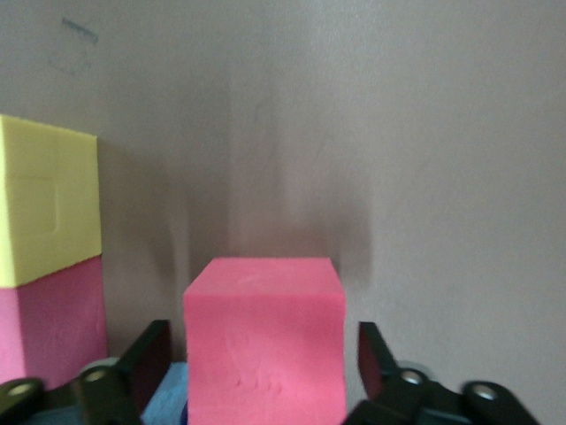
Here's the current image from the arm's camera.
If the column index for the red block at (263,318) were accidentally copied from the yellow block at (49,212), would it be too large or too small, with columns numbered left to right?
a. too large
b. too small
b.
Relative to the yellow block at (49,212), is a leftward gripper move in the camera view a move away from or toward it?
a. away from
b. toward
b.
